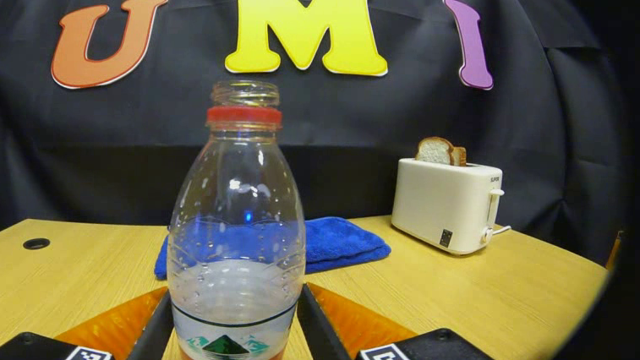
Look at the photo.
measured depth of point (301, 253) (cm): 10.7
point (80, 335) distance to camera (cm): 5.8
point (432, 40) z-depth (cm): 54.1
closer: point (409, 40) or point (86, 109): point (86, 109)
